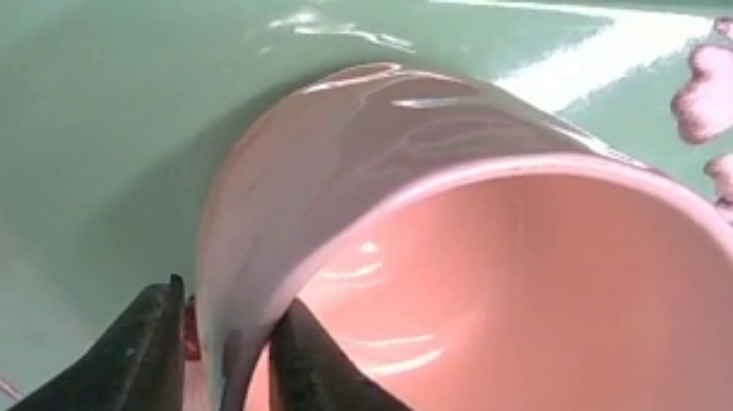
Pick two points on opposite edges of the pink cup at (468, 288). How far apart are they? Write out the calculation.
Actual size ~ 8.2 cm
Endpoints: (205, 353), (728, 226)
Apparent size = sqrt((728 - 205)**2 + (353 - 226)**2) = 538 px
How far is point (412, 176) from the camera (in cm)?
13.6
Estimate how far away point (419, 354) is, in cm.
21.6
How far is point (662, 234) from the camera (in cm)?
15.7
